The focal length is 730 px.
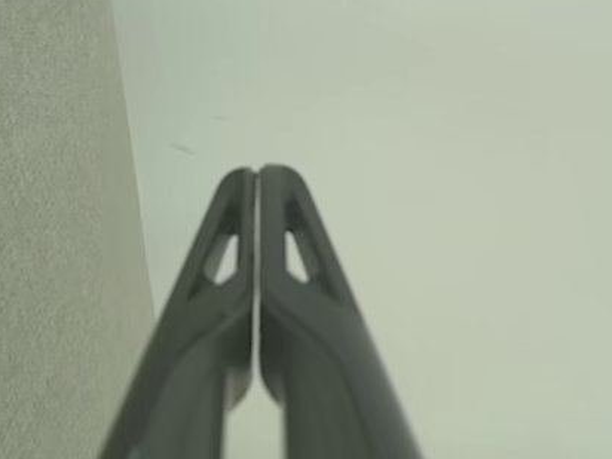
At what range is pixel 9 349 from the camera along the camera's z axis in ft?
1.038

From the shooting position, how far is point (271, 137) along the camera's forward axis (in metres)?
0.619

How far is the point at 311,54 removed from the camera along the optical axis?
577 mm

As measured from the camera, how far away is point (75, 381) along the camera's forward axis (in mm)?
404

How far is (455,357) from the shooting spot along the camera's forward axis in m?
0.682

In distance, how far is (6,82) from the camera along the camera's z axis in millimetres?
310

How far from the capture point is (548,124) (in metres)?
0.579

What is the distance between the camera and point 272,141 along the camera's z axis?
24.39 inches

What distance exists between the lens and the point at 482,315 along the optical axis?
664 millimetres
